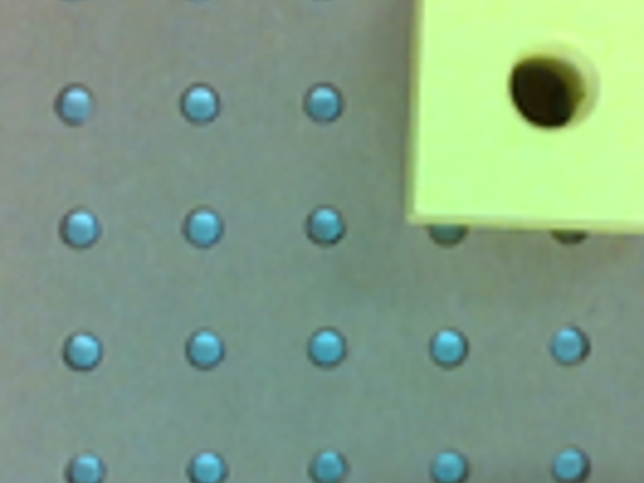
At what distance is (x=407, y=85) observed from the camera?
12.25 inches

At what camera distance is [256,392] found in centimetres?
30.9

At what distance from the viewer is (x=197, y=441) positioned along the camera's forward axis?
12.14 inches

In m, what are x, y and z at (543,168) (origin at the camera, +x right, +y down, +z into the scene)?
(0.041, -0.014, 0.279)

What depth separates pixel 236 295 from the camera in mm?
309

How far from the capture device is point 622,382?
0.309m

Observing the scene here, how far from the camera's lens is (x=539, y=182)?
0.279 meters

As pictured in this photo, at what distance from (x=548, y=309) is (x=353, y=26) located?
0.071 metres

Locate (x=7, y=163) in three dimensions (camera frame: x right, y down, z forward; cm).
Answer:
(-6.4, -1.6, 31.1)

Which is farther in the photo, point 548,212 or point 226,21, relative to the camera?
point 226,21

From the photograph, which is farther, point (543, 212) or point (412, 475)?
point (412, 475)

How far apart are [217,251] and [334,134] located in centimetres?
3.4

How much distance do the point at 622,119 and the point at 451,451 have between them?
7.8cm

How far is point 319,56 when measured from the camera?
1.022 ft

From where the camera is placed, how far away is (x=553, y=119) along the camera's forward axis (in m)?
0.305

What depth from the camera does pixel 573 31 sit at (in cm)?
28.1

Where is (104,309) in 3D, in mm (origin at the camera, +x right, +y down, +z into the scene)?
(-45, 14, 309)

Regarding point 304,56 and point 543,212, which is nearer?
point 543,212

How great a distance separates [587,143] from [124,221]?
0.096 m

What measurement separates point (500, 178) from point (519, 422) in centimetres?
5.8

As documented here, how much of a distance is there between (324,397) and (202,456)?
0.093ft
